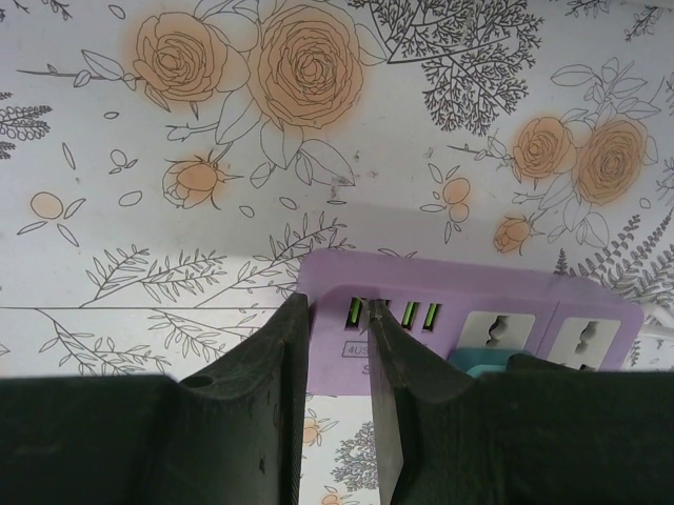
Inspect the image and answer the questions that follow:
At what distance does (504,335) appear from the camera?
6.56 inches

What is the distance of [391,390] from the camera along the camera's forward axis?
0.073 metres

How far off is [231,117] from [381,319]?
8.5cm

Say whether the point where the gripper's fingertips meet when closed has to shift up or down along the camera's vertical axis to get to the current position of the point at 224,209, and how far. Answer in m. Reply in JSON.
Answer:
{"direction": "up", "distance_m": 0.035}

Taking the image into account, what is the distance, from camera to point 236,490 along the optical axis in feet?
0.201

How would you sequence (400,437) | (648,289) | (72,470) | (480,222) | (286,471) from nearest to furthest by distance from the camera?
(72,470) < (400,437) < (286,471) < (480,222) < (648,289)

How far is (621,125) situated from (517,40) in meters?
0.070

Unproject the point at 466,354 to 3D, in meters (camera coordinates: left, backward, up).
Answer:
(-0.052, -0.162, -0.040)

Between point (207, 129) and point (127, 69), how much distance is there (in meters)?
0.029

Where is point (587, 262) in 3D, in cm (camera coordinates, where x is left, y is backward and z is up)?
(-13.1, -21.0, -0.5)

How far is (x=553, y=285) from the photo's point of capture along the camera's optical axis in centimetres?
18.6

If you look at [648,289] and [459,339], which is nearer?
[459,339]

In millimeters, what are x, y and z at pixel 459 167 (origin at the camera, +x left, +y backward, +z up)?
(-53, -171, 36)

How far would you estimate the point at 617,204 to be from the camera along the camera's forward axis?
0.661 feet

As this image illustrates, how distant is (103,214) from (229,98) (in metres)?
0.059

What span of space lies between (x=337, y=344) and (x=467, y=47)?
0.393 feet

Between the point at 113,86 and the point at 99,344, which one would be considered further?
the point at 99,344

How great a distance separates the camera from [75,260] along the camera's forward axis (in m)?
0.144

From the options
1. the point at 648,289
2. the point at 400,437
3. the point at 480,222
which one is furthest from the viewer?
the point at 648,289

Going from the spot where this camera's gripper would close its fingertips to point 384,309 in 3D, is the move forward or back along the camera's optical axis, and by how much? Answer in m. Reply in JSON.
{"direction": "back", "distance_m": 0.022}

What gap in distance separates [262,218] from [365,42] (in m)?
0.073

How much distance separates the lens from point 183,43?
0.129 metres

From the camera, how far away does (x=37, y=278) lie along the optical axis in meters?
0.143

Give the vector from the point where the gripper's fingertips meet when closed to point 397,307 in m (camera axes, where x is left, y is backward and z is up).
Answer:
(-0.022, 0.000, -0.001)

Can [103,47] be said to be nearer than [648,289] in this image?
Yes

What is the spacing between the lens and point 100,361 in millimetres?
161

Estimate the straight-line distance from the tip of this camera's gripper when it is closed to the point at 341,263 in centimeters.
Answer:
1.8
